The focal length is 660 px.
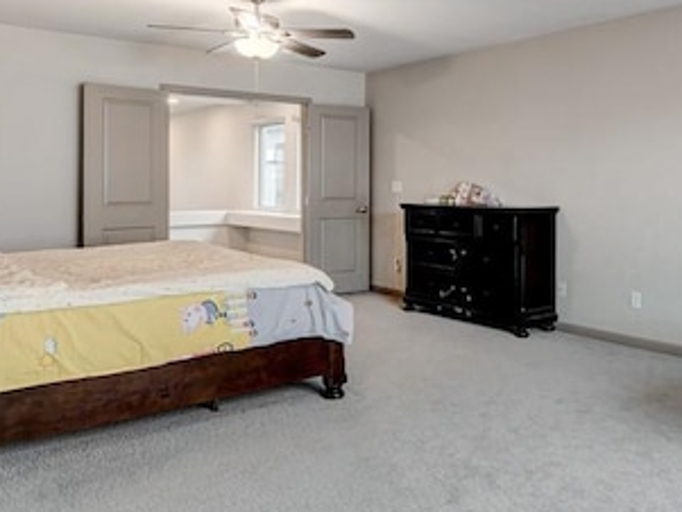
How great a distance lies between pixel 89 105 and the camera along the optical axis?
5.67 metres

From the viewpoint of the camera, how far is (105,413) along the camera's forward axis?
133 inches

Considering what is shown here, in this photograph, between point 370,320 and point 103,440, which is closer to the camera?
point 103,440

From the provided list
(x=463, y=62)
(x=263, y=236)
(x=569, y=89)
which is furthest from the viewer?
(x=263, y=236)

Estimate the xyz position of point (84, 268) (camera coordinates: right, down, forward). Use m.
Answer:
(-1.42, 0.05, 4.13)

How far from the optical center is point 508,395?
147 inches

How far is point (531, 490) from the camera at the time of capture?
2.62 meters

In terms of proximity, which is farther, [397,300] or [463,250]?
[397,300]

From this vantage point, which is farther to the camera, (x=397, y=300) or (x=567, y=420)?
(x=397, y=300)

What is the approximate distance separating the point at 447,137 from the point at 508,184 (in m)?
0.90

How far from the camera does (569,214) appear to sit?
511 centimetres

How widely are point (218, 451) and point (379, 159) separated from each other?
4.50 m

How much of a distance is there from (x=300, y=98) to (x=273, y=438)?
4.24 m

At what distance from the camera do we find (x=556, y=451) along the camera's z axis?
295 cm

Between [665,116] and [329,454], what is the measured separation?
10.6ft

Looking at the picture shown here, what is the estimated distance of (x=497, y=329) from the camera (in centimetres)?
530

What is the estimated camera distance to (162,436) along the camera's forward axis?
343cm

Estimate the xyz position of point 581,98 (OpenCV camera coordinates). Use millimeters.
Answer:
(1918, -1255, 4905)

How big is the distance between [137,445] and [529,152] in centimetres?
370

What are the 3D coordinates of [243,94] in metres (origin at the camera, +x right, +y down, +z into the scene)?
(-0.89, -1.57, 6.42)

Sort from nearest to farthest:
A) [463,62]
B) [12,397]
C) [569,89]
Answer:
[12,397] → [569,89] → [463,62]

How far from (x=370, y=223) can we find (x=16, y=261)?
369 centimetres

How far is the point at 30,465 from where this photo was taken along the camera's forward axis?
317 centimetres
